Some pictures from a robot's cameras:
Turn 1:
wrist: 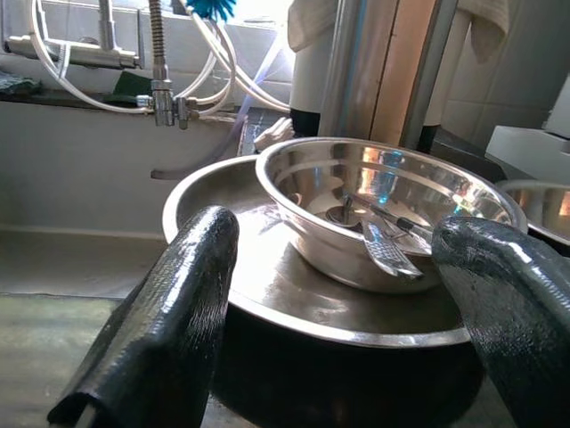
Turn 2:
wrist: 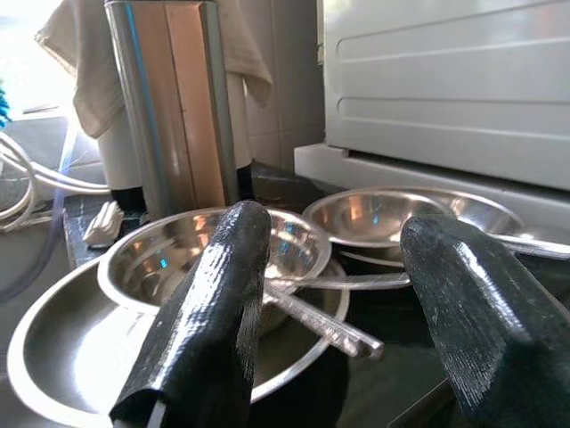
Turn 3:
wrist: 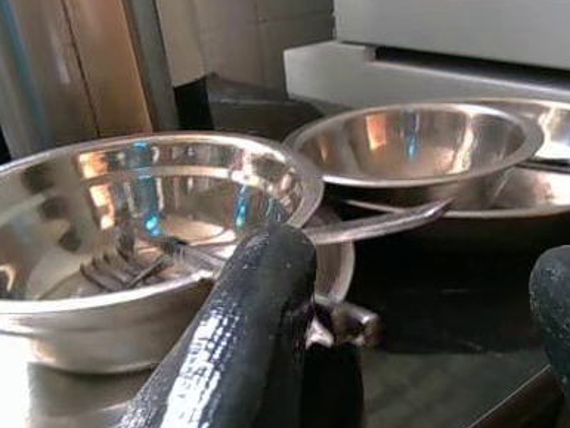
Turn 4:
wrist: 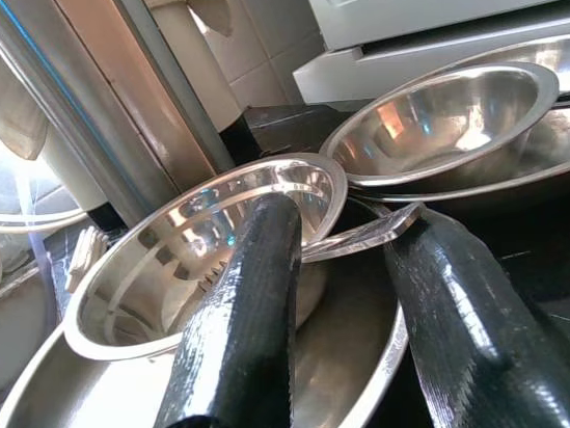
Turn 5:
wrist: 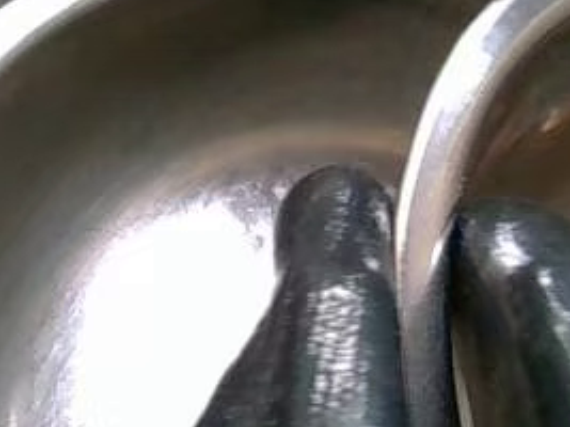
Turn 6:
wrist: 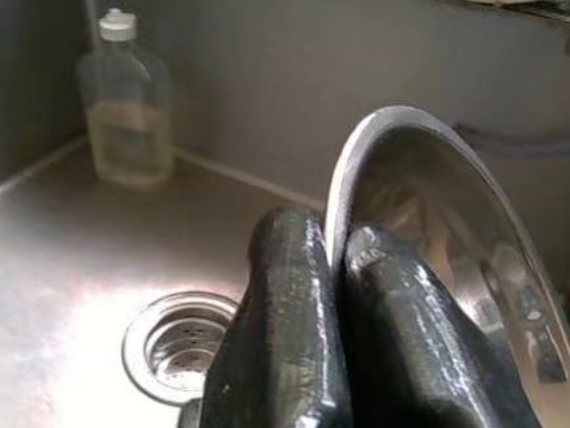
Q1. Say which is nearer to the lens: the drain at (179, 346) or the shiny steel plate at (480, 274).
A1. the shiny steel plate

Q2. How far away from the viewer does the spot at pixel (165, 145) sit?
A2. about 0.515 m

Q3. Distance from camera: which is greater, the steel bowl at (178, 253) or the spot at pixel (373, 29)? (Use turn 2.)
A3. the spot at pixel (373, 29)

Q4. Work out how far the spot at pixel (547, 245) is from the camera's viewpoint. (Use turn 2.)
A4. about 0.226 m

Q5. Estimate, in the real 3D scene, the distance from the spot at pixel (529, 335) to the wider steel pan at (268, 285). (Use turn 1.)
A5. about 0.138 m

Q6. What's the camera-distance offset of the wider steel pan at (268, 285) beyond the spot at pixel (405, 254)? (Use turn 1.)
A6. about 0.049 m

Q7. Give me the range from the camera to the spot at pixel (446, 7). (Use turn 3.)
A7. about 0.457 m

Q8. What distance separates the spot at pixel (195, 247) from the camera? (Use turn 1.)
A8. about 0.074 m

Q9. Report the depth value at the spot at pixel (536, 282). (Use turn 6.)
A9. about 0.195 m

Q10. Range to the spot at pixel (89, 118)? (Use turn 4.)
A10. about 0.310 m

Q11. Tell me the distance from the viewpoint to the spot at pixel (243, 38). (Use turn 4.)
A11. about 0.631 m

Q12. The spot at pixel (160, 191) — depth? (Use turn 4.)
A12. about 0.341 m

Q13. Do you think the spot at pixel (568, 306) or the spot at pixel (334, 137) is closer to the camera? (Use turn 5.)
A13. the spot at pixel (568, 306)

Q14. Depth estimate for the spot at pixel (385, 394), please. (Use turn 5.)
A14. about 0.063 m

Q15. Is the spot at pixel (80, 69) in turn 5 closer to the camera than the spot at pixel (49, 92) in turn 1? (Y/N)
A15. Y

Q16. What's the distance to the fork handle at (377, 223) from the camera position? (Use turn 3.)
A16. about 0.170 m

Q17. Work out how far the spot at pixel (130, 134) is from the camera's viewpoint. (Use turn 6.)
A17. about 0.502 m

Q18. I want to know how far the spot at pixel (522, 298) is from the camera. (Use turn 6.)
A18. about 0.192 m

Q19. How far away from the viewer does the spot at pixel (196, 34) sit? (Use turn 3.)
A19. about 0.529 m

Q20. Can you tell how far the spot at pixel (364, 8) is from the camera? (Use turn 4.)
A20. about 0.430 m

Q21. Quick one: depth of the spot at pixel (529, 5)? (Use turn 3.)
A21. about 0.395 m

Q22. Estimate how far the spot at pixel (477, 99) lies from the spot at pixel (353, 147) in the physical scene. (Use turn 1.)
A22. about 0.497 m

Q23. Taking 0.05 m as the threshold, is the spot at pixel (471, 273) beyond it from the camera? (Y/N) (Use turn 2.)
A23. Y

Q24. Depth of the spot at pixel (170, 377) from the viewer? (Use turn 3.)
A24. about 0.064 m

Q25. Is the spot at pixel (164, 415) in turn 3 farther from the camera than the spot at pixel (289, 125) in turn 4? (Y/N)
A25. N

